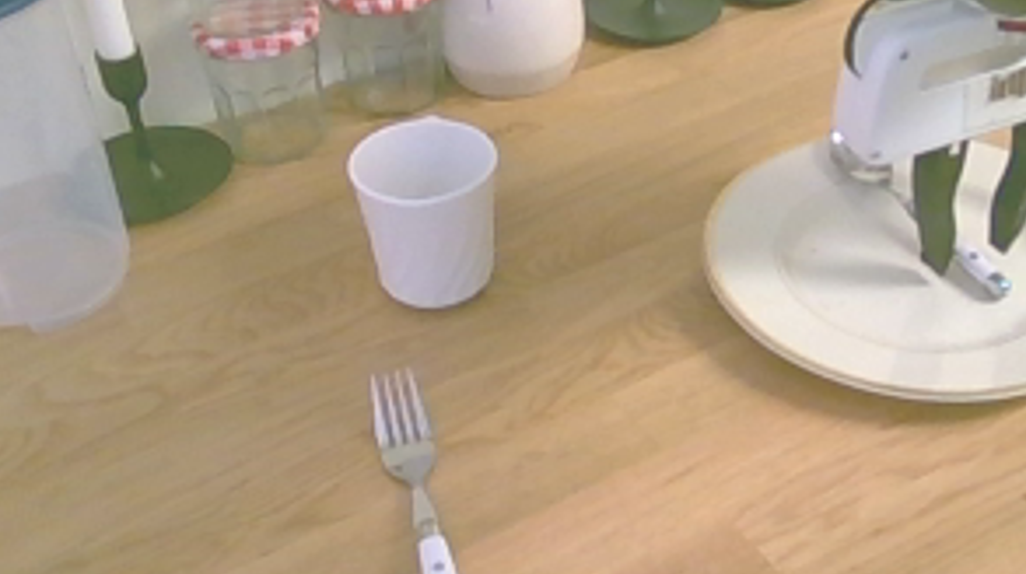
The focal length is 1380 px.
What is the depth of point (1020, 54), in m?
0.709
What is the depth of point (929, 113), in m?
0.699
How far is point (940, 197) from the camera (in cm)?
75.4
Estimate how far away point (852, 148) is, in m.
0.698
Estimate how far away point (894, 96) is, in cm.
68.1
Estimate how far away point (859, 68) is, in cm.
68.0
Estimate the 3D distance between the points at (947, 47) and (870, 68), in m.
0.041
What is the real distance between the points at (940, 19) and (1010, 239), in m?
0.175
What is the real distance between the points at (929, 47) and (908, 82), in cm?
2.0
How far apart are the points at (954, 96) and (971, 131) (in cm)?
2.9
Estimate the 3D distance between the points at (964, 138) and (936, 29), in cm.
7.5
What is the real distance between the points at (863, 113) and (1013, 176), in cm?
14.0
